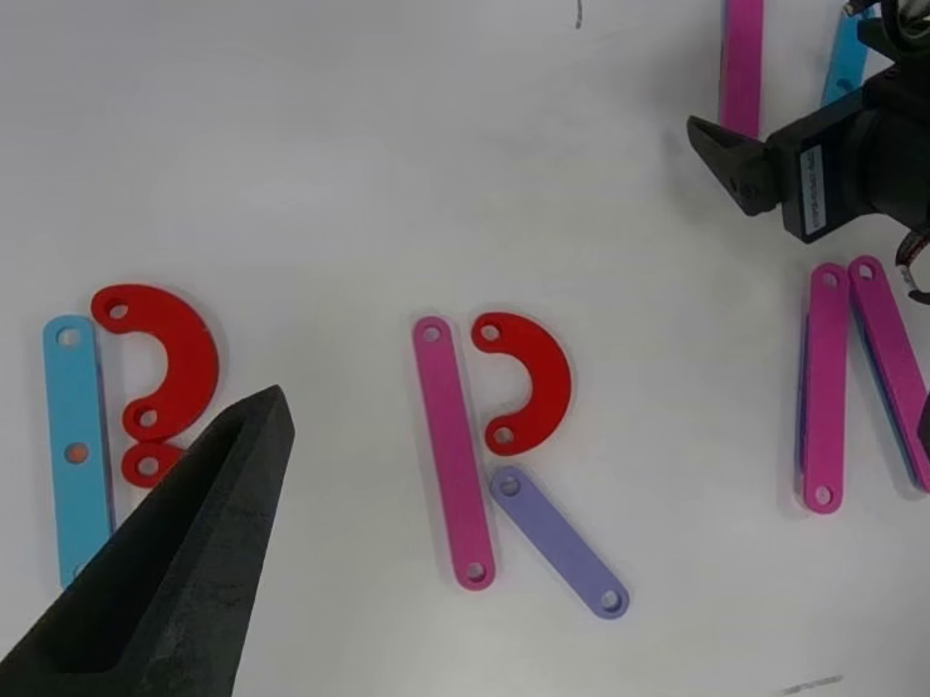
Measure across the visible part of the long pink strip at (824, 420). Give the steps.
Actual size ≈ 13.1 cm
Opposite edges: (821, 513), (830, 264)
Size in pixels = √((830 − 821)² + (513 − 264)²) = 249 px
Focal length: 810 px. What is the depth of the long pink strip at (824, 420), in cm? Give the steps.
Depth = focal length × actual size / size in pixels = 810 × 13.1 / 249 = 42.6 cm
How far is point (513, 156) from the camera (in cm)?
41.2
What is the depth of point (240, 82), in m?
0.393
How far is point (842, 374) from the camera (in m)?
0.411
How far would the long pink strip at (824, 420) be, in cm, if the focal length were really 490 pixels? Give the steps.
Depth = focal length × actual size / size in pixels = 490 × 13.1 / 249 = 25.8 cm
